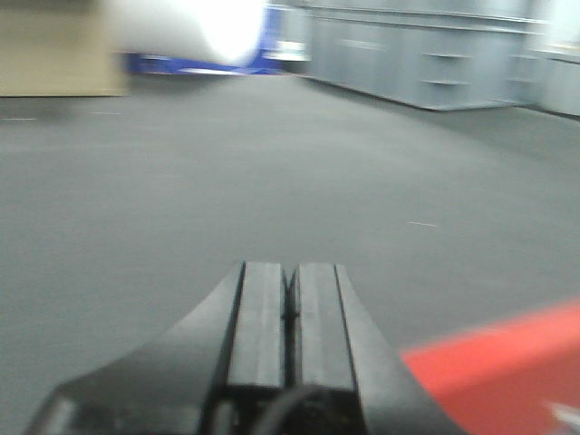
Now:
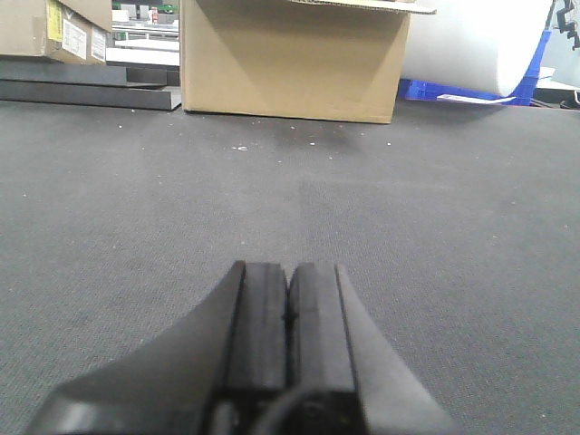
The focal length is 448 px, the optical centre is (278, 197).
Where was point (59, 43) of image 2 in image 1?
out of view
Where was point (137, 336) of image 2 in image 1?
out of view
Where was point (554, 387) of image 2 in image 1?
[196, 270]
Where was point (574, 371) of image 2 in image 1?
[217, 257]
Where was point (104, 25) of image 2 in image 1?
out of view
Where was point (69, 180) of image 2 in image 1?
out of view
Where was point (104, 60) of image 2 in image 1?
out of view
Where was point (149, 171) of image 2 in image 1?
out of view
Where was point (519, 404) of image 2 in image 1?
[164, 286]
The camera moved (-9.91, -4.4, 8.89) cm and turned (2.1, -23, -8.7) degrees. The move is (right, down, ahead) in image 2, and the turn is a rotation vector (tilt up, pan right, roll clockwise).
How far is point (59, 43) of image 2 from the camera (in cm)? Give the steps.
Match in image 1: out of view, so can't triangulate
Depth by eye: about 89.6 cm
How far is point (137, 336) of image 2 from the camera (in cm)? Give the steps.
Match in image 1: out of view, so can't triangulate
Depth by eye: about 29.4 cm
